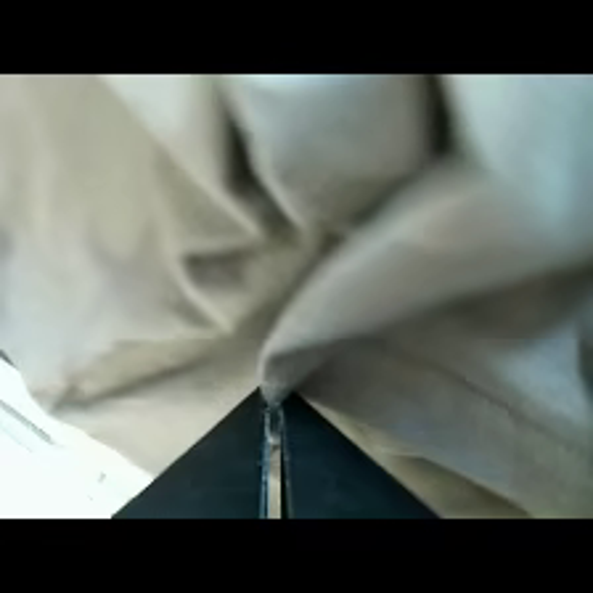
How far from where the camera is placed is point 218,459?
118 mm

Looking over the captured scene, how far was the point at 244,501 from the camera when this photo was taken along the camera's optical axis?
114 mm

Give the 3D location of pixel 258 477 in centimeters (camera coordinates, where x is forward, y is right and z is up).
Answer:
(12.6, 0.0, -3.1)

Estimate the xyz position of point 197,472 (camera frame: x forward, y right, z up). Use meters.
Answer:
(0.112, -0.012, -0.026)

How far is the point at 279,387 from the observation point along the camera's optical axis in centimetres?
16.5

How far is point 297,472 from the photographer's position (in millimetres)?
115

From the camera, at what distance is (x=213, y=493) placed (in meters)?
0.104

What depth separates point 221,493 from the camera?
0.344 ft

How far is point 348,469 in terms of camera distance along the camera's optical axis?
0.113 m

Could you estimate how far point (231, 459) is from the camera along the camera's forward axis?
0.118 metres

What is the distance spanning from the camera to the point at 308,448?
0.123 meters
